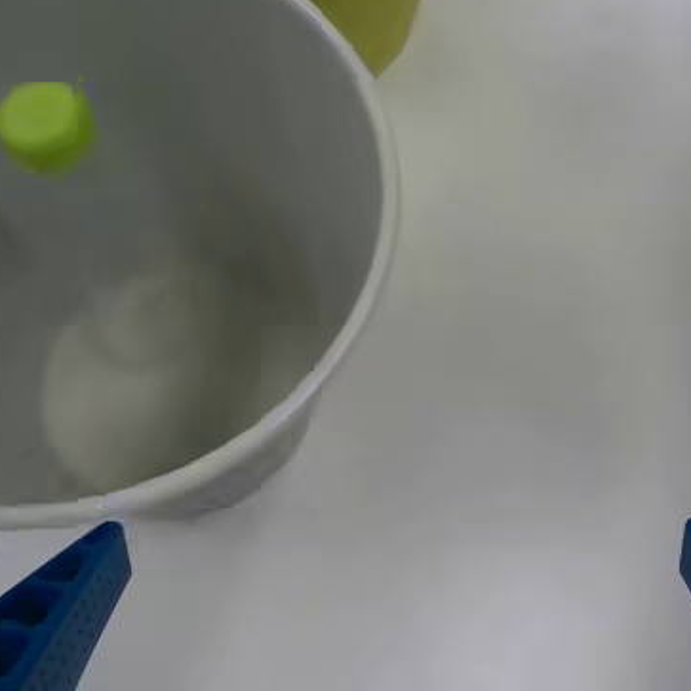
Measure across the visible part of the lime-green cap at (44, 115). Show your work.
True span: about 3.4 cm
Opposite edges: (44, 82), (44, 172)
Span in pixels = 172 - 82 = 90 px
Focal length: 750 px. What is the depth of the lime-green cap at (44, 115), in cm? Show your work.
Distance from the camera = focal length * true span / span in pixels = 750 * 3.4 / 90 = 28.3 cm
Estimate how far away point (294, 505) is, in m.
0.42
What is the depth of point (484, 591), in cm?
42.0
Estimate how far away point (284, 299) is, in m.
0.44
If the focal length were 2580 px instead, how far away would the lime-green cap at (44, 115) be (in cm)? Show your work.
Distance from the camera = focal length * true span / span in pixels = 2580 * 3.4 / 90 = 97.5 cm
